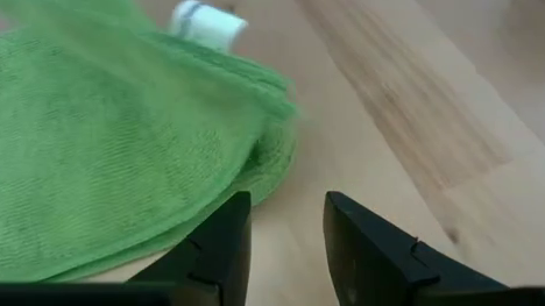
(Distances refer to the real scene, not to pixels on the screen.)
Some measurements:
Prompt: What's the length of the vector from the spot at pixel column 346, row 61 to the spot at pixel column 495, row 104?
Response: 63 mm

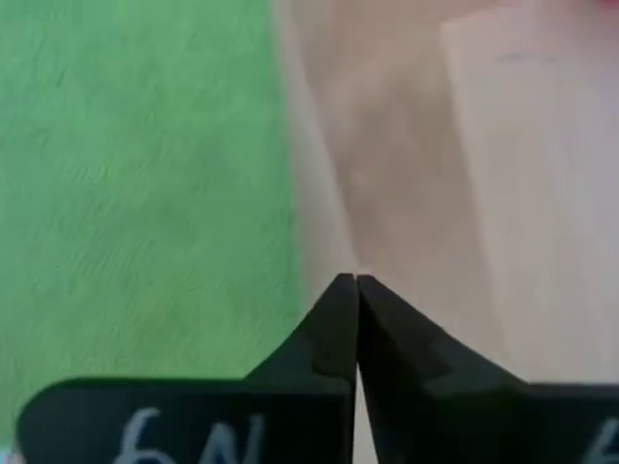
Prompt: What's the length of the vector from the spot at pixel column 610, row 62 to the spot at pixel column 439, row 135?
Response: 78 mm

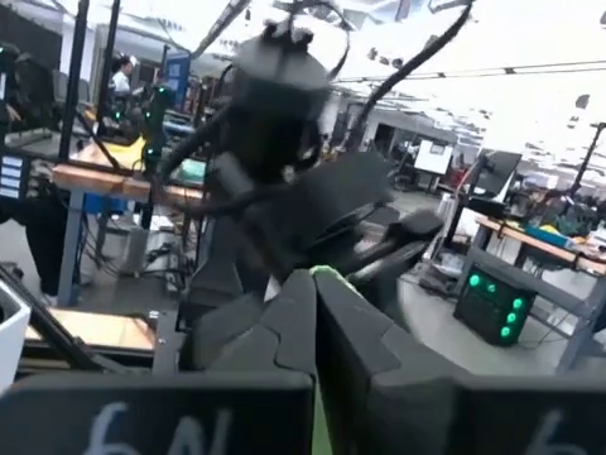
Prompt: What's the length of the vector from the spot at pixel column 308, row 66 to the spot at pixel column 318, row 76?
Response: 9 mm

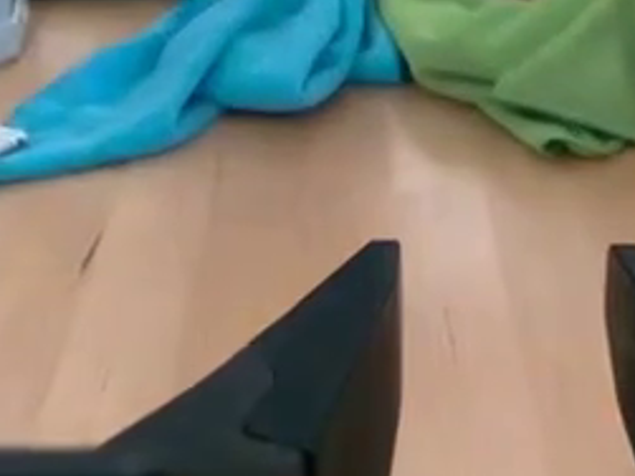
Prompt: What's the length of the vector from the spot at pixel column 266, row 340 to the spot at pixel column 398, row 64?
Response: 438 mm

